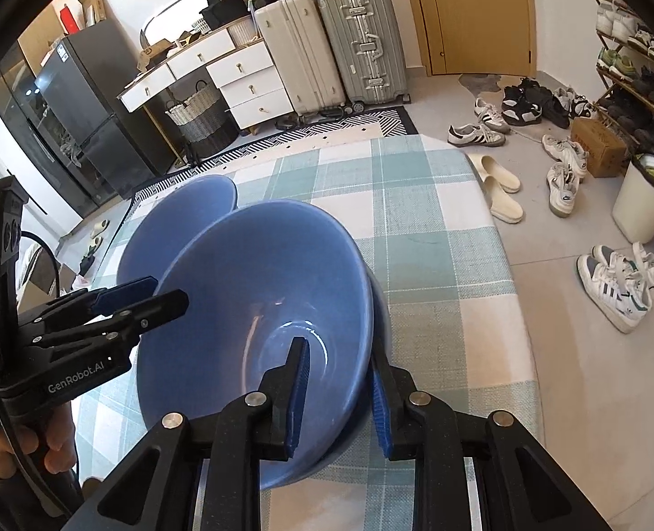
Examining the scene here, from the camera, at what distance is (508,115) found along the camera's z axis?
92.0 centimetres

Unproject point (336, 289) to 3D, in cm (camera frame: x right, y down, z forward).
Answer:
(0.6, 1.4, 16.7)

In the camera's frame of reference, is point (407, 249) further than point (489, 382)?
Yes

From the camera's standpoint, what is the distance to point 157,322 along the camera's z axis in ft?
0.450

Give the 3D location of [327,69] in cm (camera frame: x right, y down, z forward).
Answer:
(-0.8, -95.1, 109.7)

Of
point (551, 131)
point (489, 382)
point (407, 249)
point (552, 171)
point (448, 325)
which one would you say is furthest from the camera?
point (551, 131)

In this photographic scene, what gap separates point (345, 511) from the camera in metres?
0.139

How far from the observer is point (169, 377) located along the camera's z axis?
0.502 ft

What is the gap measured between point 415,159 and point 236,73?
1.279 metres

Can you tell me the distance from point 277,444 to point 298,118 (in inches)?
60.27

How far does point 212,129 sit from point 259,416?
67.47 inches

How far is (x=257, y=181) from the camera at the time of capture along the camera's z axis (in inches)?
15.01

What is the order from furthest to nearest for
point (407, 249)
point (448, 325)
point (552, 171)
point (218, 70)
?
point (218, 70), point (552, 171), point (407, 249), point (448, 325)

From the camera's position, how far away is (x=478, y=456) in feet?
0.190

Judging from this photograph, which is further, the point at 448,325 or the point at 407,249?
the point at 407,249

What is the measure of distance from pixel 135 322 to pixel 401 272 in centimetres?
20.3

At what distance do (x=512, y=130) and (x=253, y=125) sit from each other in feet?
4.463

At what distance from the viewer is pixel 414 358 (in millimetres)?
190

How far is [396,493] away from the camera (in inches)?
5.41

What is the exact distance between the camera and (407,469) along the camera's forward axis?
146 millimetres

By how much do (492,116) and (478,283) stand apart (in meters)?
1.145

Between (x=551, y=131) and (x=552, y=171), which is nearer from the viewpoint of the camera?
(x=552, y=171)

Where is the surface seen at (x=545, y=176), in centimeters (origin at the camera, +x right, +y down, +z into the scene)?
(79.0, -33.9, 73.9)
